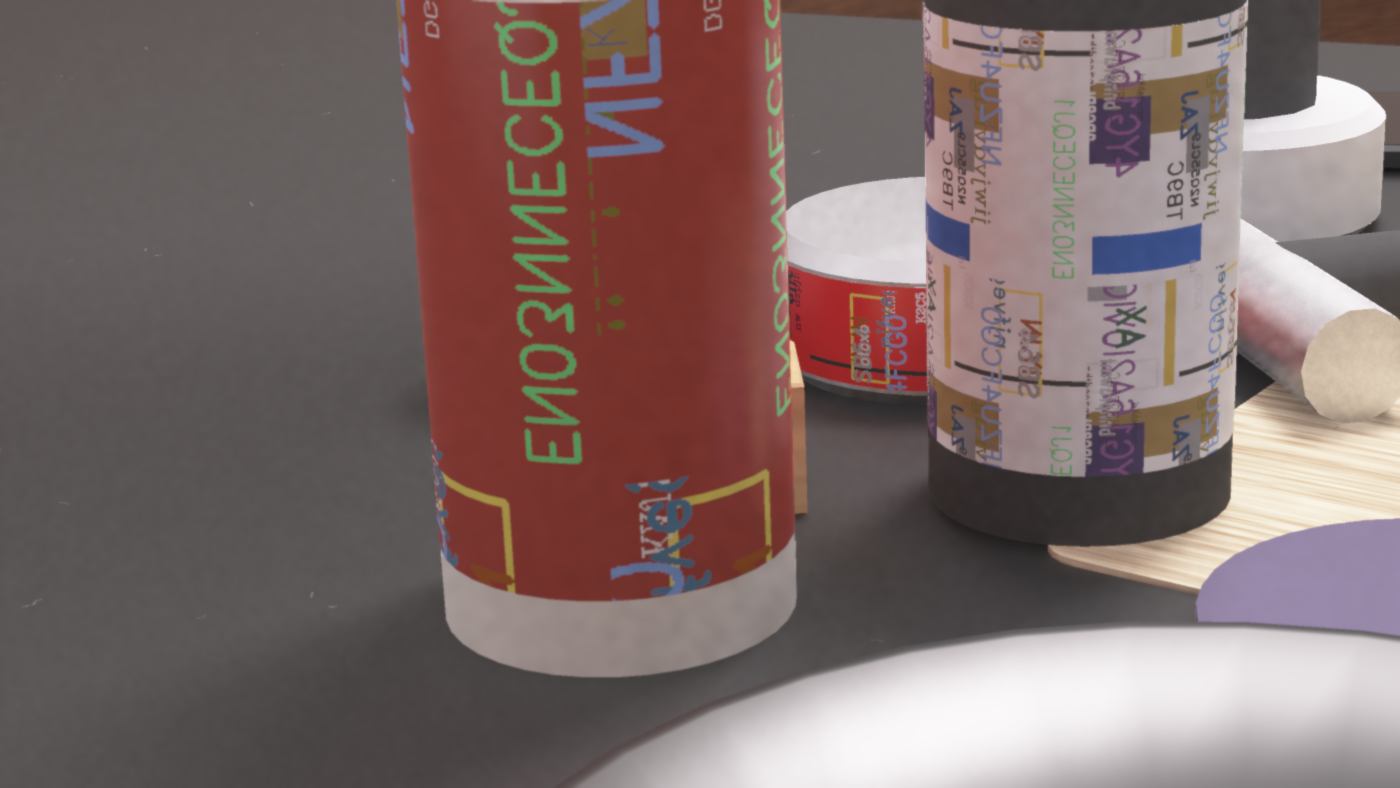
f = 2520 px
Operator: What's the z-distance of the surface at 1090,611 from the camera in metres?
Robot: 0.474
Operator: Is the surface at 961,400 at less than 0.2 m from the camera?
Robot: nope
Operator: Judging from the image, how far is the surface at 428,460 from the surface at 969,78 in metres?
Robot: 0.159
